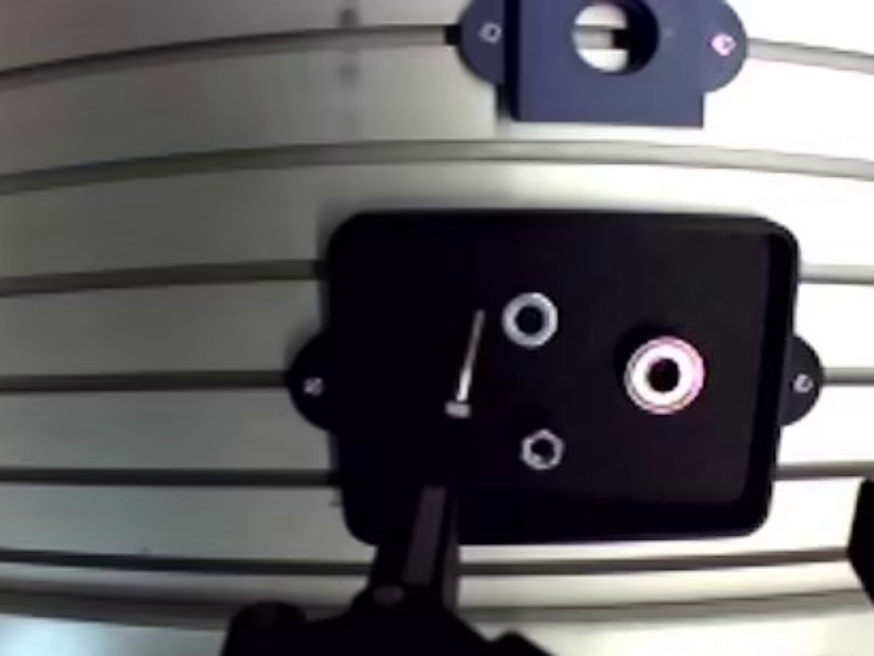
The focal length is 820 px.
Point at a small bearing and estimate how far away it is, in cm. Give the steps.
Pixel: (533, 317)
Edge pixels: (503, 320), (558, 320)
Size in pixels = 558 - 503 = 55 px
True size ~ 2.4 cm
Distance = focal length * true size / size in pixels = 820 * 2.4 / 55 = 35.8 cm
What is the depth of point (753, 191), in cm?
34.2
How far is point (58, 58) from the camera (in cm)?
30.3
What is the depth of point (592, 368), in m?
0.361
